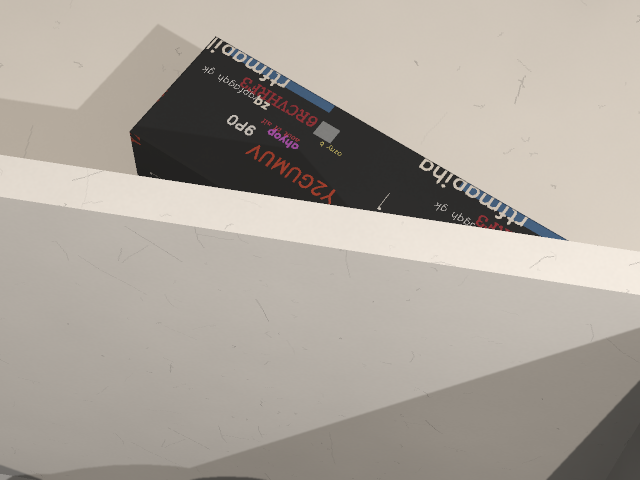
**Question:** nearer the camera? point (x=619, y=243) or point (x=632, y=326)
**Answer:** point (x=632, y=326)

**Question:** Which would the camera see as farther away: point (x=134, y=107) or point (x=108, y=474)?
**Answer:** point (x=134, y=107)

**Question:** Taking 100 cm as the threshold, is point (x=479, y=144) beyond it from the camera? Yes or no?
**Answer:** no

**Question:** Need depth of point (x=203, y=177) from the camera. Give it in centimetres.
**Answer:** 41.6 cm

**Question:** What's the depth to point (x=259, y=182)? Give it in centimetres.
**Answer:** 41.4 cm

